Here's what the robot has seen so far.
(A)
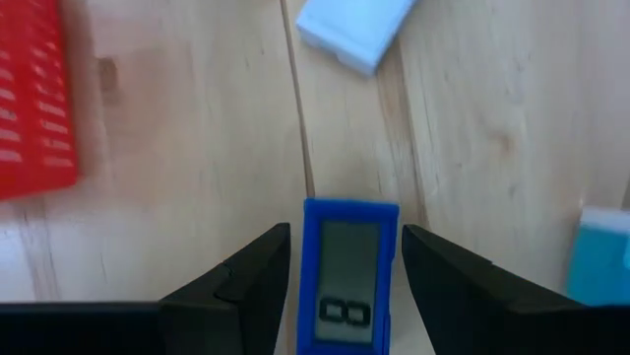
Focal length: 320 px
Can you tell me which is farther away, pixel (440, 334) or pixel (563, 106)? pixel (563, 106)
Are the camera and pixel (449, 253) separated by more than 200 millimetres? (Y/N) N
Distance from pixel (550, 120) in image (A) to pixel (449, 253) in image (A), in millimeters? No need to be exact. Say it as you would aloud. one hundred fifteen millimetres
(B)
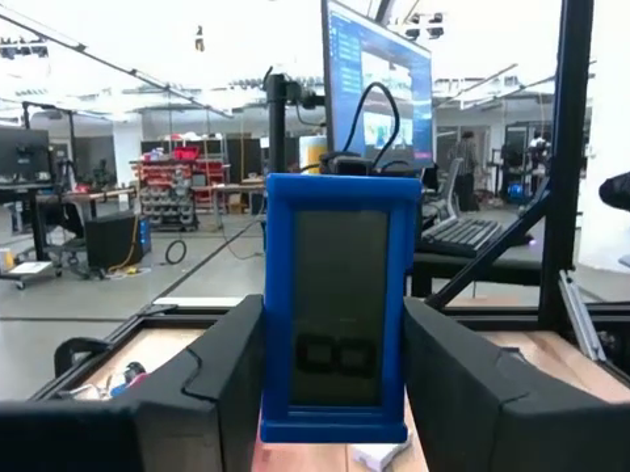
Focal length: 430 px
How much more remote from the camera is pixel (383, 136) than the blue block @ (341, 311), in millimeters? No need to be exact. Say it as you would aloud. one thousand seventy-one millimetres
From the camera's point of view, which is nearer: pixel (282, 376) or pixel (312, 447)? pixel (282, 376)
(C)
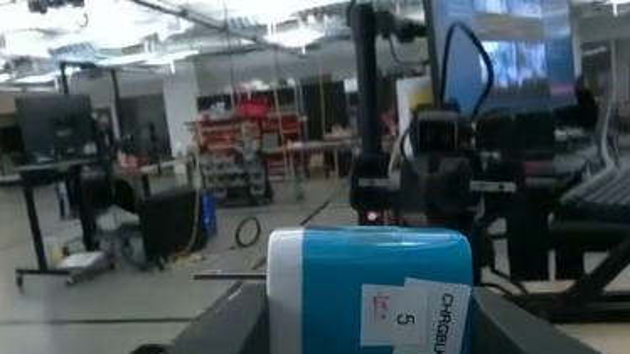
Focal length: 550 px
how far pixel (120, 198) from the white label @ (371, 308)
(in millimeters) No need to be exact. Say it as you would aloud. three thousand seven hundred seventy millimetres
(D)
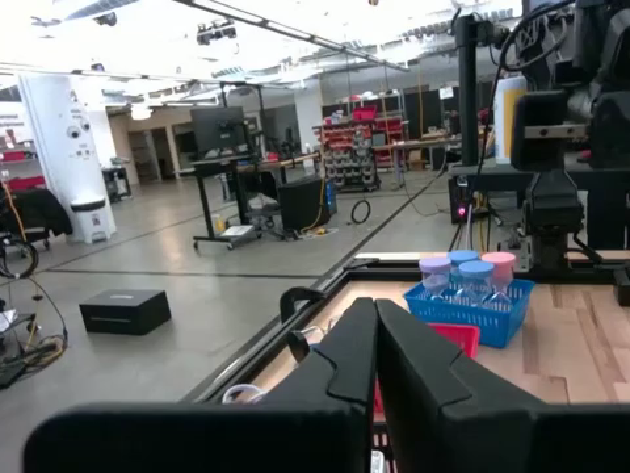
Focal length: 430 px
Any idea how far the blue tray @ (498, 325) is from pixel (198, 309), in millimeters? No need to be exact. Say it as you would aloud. two thousand three hundred ninety-four millimetres
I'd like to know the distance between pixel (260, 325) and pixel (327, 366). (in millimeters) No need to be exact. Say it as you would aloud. two thousand three hundred fifty-four millimetres
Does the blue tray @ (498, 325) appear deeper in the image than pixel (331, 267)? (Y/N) N
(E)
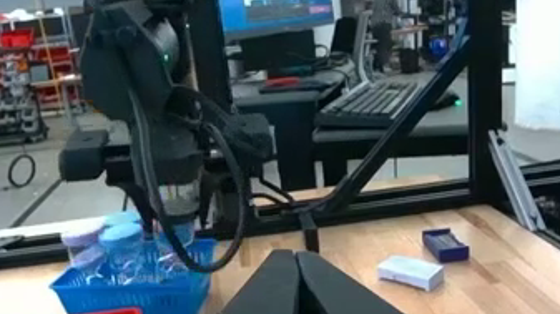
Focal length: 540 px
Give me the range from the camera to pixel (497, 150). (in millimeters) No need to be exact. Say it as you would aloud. seven hundred forty-one millimetres
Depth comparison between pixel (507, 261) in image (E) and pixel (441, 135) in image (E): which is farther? pixel (441, 135) in image (E)
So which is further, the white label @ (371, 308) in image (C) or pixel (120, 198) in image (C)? pixel (120, 198) in image (C)
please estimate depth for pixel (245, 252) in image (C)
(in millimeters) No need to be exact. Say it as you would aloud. three thousand five hundred nineteen millimetres
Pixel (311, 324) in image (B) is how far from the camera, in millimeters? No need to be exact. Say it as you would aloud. ninety-seven millimetres
